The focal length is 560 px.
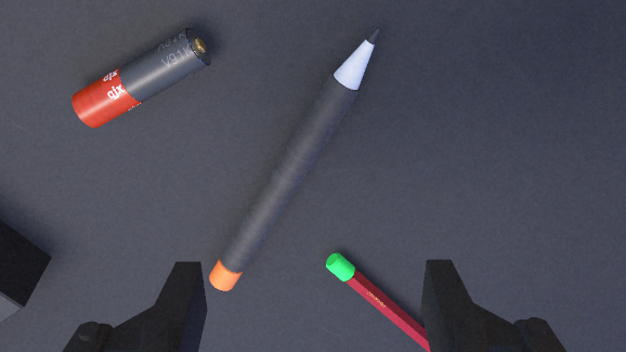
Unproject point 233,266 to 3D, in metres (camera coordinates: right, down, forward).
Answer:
(-0.034, 0.039, 0.244)

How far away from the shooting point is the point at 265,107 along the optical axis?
0.708 ft

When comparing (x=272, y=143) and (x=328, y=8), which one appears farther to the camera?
(x=272, y=143)

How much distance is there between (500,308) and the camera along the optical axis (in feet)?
0.91

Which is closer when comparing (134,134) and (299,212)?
(134,134)

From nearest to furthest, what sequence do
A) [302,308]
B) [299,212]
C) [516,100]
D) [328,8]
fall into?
[328,8] → [516,100] → [299,212] → [302,308]

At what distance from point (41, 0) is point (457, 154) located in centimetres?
16.2

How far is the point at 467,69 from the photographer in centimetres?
20.8

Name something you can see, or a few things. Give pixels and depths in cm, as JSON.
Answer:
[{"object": "battery", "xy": [141, 78], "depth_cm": 19.3}, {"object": "pencil", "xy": [377, 298], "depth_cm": 26.2}, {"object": "marker", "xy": [294, 165], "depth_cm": 21.6}]

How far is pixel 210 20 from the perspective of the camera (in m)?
0.20

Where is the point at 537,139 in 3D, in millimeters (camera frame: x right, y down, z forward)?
(90, -15, 225)

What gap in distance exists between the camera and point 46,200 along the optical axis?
23.8 cm

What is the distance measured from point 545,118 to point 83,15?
17.4cm

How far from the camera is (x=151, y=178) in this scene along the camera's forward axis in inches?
9.16

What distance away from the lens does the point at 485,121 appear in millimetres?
220

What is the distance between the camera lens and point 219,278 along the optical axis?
0.25 metres

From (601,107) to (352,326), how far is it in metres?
0.15

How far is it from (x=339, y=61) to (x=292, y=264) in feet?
0.33
